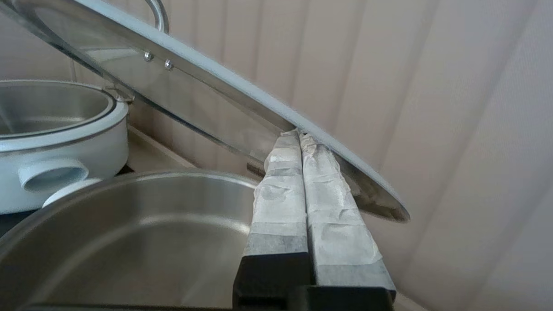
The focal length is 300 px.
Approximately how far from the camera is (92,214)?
1.117 ft

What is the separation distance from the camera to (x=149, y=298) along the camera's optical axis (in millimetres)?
336

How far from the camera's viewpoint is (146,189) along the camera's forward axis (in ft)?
1.26

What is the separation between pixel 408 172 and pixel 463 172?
0.06 m

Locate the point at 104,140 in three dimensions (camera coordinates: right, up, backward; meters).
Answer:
(-0.301, 0.026, -0.505)

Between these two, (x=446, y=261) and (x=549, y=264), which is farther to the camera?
(x=446, y=261)

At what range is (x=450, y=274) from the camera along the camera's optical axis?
0.34m

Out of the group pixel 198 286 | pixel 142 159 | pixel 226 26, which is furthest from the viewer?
pixel 142 159

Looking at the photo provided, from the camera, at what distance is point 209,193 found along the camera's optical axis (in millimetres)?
406

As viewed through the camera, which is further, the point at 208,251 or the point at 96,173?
the point at 96,173

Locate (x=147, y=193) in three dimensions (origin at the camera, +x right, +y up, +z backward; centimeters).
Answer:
(-17.2, -5.1, -38.6)

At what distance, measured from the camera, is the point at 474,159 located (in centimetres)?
29.0

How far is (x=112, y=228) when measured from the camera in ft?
1.18

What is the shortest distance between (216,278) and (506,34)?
1.316 feet

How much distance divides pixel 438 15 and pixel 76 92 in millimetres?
680

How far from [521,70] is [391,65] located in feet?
0.36

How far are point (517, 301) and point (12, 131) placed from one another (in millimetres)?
868

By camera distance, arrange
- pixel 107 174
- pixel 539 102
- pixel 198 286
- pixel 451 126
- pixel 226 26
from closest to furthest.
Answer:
pixel 539 102 → pixel 451 126 → pixel 198 286 → pixel 226 26 → pixel 107 174

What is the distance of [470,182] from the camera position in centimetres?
29.8

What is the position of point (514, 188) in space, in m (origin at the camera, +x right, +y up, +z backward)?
(0.229, -0.032, -0.276)

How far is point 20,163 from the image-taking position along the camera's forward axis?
15.76 inches

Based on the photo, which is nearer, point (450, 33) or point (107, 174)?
point (450, 33)

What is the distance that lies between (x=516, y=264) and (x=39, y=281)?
481 millimetres
